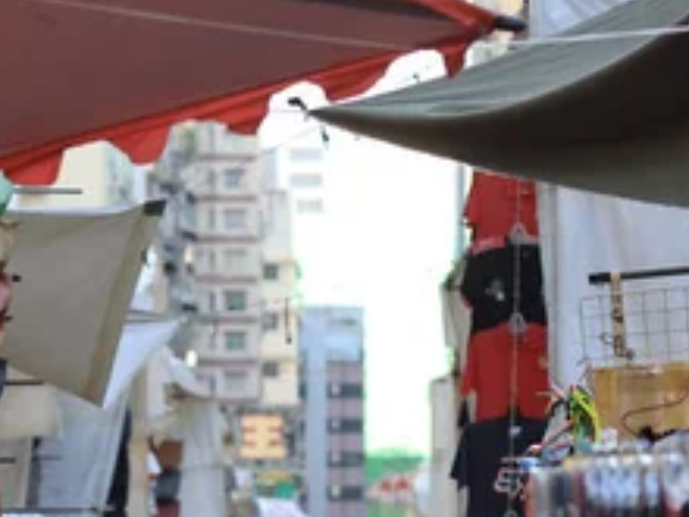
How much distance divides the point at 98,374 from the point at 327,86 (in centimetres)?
858

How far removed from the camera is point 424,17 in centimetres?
680

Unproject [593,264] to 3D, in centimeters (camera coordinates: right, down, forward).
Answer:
(94, 3, 1062)

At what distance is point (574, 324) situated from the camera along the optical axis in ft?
34.9

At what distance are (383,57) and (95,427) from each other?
1647 centimetres

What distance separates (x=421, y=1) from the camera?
6.74 m

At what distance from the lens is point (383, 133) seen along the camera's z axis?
21.7ft

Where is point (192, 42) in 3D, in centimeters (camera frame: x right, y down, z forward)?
(-40, -56, 726)

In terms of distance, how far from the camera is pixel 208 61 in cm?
734

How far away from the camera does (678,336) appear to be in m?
10.1

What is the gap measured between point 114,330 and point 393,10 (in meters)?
8.93

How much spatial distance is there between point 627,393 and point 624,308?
124cm

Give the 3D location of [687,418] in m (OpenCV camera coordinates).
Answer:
(1.07, 0.50, 8.73)

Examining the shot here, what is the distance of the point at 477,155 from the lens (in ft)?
21.1

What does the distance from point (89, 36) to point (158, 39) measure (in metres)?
0.20

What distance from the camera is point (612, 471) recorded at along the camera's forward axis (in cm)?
610

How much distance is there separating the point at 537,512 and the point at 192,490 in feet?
114

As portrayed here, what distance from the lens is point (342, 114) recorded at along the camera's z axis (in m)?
6.69
